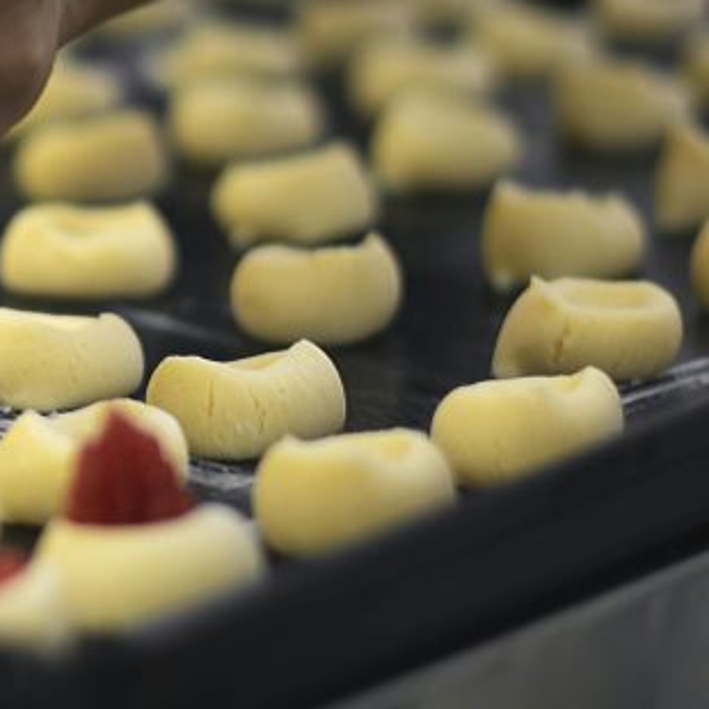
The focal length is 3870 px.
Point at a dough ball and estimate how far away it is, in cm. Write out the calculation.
Pixel: (250, 399)
Edges: (149, 403), (344, 394)
Span in the image = √((344 − 149)² + (403 − 394)²) = 195 px
Physical span ≈ 3.7 cm
Depth = focal length × physical span ÷ span in the image = 3870 × 3.7 ÷ 195 = 73.4 cm
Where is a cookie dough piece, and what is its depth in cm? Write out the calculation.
Pixel: (348, 488)
Edges: (252, 508), (449, 467)
Span in the image = √((449 − 252)² + (508 − 467)²) = 201 px
Physical span ≈ 3.5 cm
Depth = focal length × physical span ÷ span in the image = 3870 × 3.5 ÷ 201 = 67.4 cm
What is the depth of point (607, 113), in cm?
99.2
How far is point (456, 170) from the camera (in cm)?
95.2
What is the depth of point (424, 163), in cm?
95.3
